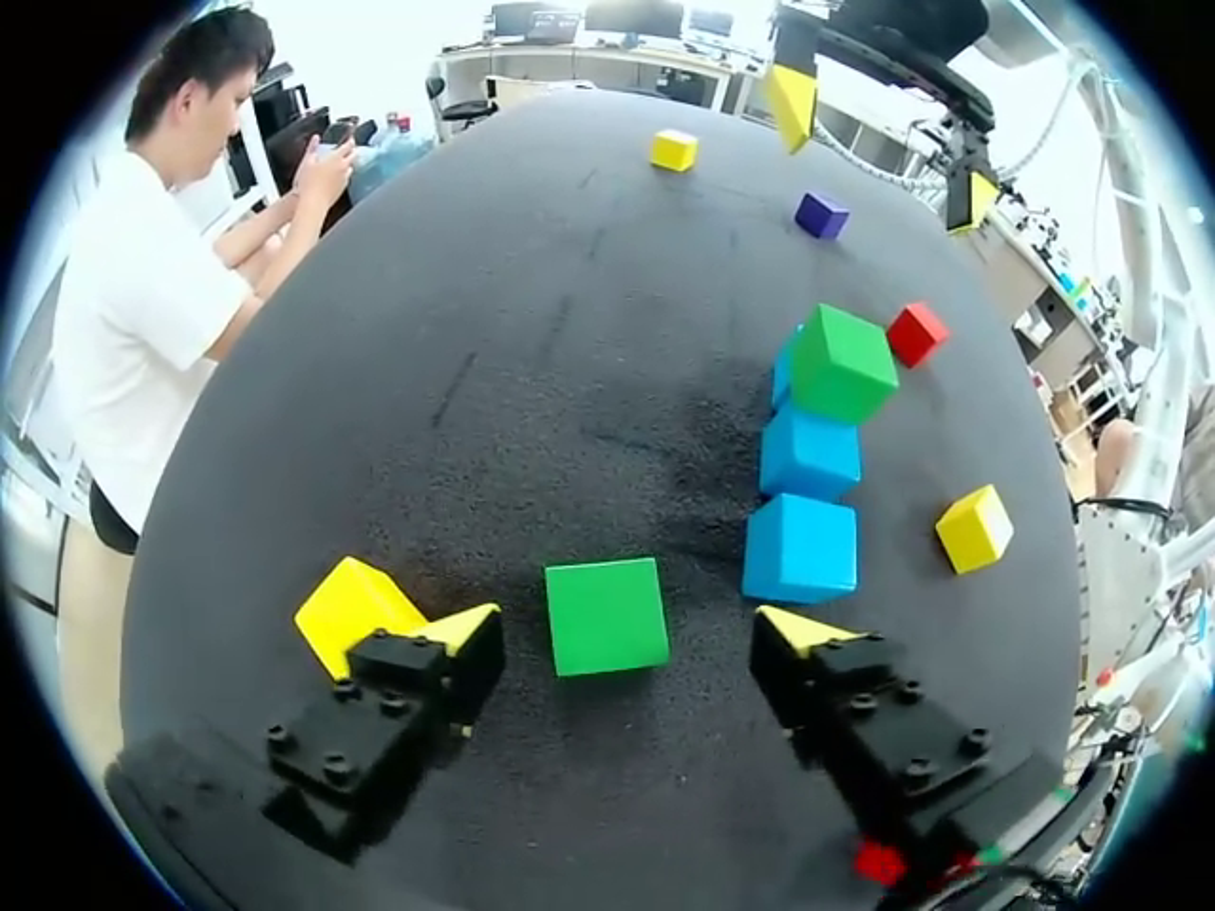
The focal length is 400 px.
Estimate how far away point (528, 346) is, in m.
0.174
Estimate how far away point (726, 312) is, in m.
0.202
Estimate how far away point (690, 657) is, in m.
0.127
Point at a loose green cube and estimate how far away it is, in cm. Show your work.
Position in the image: (608, 615)
Edge pixels: (548, 623), (664, 611)
Apparent size = √((664 − 548)² + (623 − 611)²) = 117 px
True size ≈ 3.2 cm
Distance = focal length × true size / apparent size = 400 × 3.2 / 117 = 10.9 cm
